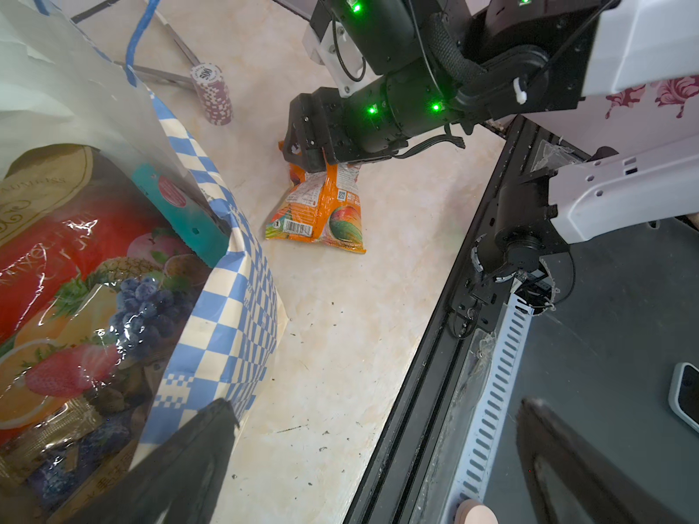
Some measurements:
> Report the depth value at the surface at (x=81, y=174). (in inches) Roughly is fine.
10 inches
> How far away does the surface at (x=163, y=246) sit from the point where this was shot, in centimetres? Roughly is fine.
26 centimetres
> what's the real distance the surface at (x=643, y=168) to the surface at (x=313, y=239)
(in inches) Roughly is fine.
13 inches
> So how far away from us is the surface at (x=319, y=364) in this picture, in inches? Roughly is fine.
14 inches
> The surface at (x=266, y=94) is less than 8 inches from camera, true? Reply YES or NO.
NO
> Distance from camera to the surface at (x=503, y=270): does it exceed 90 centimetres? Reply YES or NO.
NO
